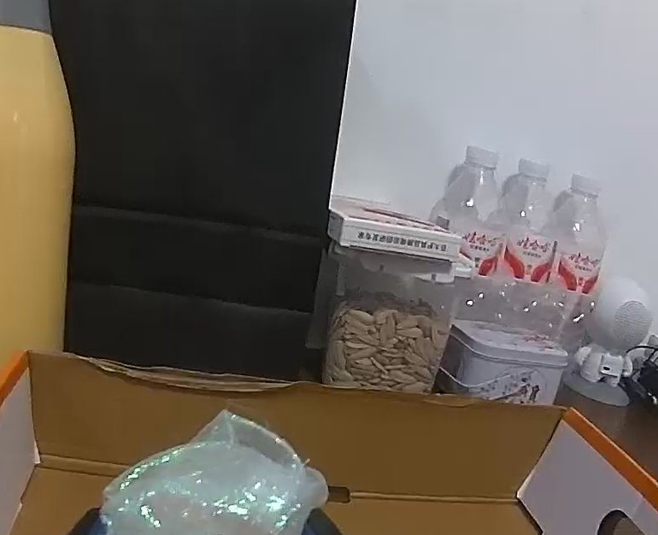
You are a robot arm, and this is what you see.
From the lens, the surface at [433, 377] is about 53 cm away.
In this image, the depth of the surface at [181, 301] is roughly 49 cm.
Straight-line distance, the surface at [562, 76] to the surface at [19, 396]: 60 cm.
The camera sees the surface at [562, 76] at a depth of 64 cm.
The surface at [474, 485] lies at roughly 37 cm from the camera.
